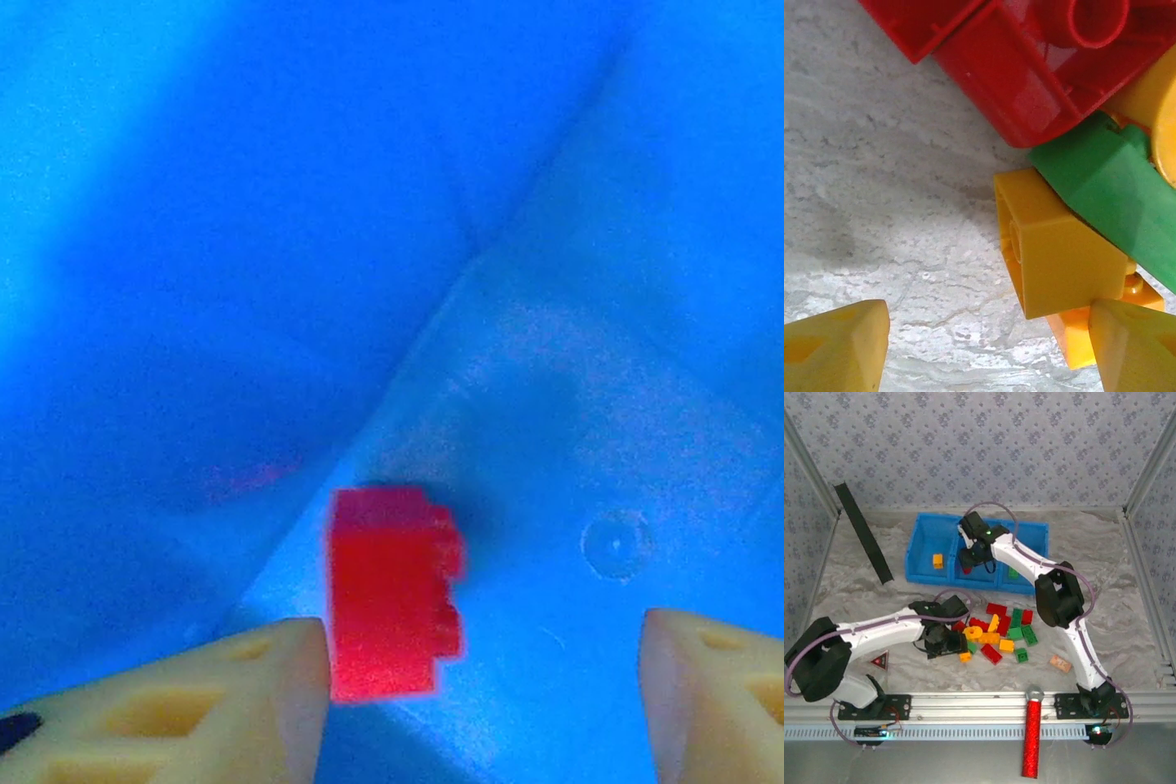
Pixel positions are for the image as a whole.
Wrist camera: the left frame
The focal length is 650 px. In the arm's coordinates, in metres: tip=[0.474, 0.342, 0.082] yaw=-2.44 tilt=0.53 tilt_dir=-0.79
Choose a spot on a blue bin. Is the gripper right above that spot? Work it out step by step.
Blue bin: at (691, 250)
Where the gripper would land: (495, 576)
Error right in the image: about 0.046 m
Error up in the image: about 0.073 m
Image right, in the arm's axes = (cos(yaw), sin(yaw)) = (cos(-2.44), sin(-2.44)) = (-0.764, -0.645)
Image up, in the arm's axes = (-sin(yaw), cos(yaw)) = (0.645, -0.764)
Move = error right * image right + error up * image up = 0.046 * (-0.764, -0.645) + 0.073 * (0.645, -0.764) = (0.012, -0.085) m
New position = tip + move = (0.474, 0.342) + (0.012, -0.085) = (0.486, 0.257) m
Length of the move = sqrt(0.012^2 + (-0.085)^2) = 0.086 m
Lined up (within 0.02 m)? 0.086 >= 0.02, so no
